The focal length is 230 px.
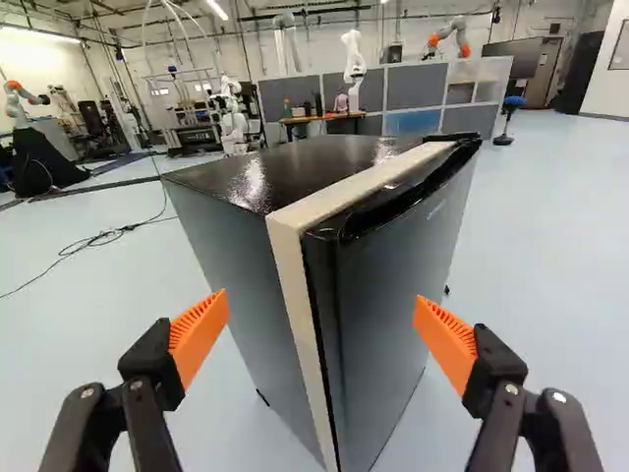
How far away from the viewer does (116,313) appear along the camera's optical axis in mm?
1275

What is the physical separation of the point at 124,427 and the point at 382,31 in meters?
8.975

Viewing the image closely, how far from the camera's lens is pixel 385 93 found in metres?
3.231

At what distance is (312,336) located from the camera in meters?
0.300

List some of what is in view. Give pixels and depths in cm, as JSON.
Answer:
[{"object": "pale strip", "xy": [297, 295], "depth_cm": 27.3}]

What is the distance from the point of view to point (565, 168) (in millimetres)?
2670

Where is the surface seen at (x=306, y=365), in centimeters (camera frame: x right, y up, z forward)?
(-3.0, -18.1, 36.2)

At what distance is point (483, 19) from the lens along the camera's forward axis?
6.192 metres

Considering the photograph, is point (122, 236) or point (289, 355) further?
point (122, 236)

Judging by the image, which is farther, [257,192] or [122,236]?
[122,236]

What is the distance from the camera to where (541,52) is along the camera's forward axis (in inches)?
240.80

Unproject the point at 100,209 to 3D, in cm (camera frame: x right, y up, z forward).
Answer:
(-279.6, 47.6, 284.4)

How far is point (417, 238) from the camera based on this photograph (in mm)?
340

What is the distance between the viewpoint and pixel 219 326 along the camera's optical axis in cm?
16.5

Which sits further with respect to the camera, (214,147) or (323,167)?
(214,147)

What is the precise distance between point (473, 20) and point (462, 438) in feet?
31.204

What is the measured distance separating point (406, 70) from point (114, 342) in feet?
13.304

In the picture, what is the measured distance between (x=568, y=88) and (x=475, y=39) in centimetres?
284.2
